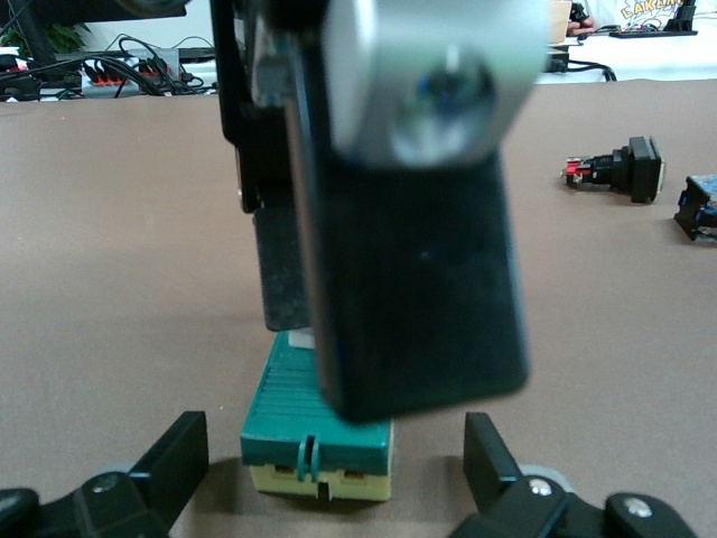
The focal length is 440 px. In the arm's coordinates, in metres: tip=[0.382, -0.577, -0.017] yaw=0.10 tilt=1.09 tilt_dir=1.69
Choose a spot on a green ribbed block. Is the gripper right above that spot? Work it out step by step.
Green ribbed block: pixel (303, 392)
Spot straight below the gripper: (334, 438)
Error right in the picture ≈ -0.007 m
Error up in the picture ≈ -0.009 m, after correcting for the viewing angle (in raw pixels, the point is above the landing spot)
Picture right, in the arm's axes = (cos(yaw), sin(yaw)) = (cos(0.10), sin(0.10)) = (0.995, 0.100)
Picture up, in the arm's axes = (-sin(yaw), cos(yaw)) = (-0.100, 0.995)
Move = error right · picture right + error up · picture up = -0.007 · (0.995, 0.100) + (-0.009) · (-0.100, 0.995) = (-0.006, -0.010) m
Goal = tip + move = (0.382, -0.577) + (-0.006, -0.010) = (0.376, -0.587) m
Length of the move = √((-0.006)² + (-0.010)²) = 0.012 m
Lined up (within 0.02 m)? 0.012 < 0.02, so yes
